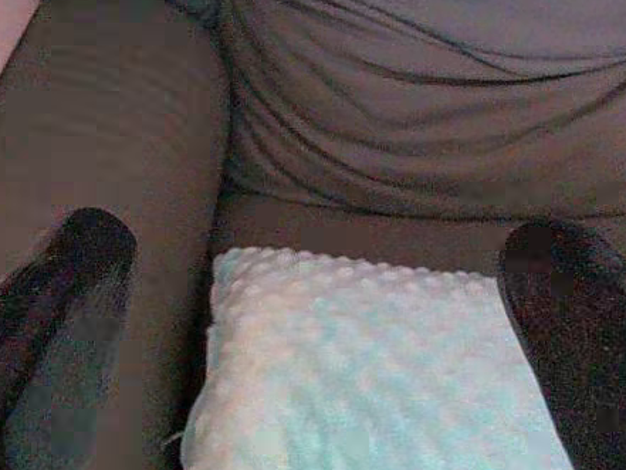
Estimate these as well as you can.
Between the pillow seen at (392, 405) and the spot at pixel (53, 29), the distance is 38 centimetres.
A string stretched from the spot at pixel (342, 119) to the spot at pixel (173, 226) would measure 20 centimetres.
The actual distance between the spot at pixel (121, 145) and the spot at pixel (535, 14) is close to 36 centimetres.
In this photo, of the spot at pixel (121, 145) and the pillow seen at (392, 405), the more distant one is the spot at pixel (121, 145).
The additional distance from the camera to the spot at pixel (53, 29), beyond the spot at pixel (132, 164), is 6 centimetres.
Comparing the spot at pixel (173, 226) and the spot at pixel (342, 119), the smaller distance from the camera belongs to the spot at pixel (173, 226).
